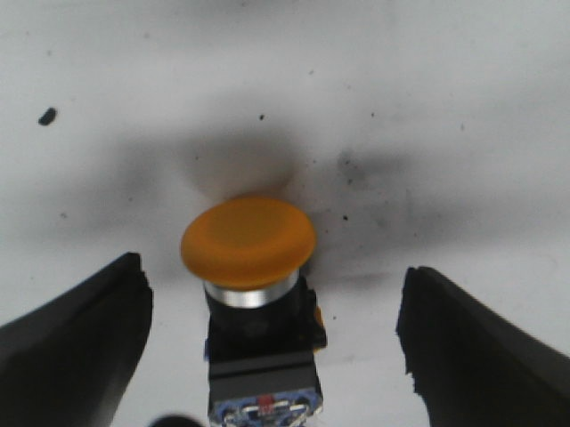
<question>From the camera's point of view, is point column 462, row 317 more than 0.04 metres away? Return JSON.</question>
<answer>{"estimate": true}</answer>
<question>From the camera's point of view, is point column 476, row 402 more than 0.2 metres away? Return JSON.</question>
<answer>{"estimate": false}</answer>
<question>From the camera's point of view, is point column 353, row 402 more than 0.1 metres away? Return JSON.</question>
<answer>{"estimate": true}</answer>
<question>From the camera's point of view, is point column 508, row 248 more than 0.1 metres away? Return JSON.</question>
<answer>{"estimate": true}</answer>
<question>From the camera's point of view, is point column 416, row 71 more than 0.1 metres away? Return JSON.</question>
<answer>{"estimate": true}</answer>
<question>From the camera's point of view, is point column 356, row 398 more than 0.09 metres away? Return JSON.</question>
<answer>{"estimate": true}</answer>
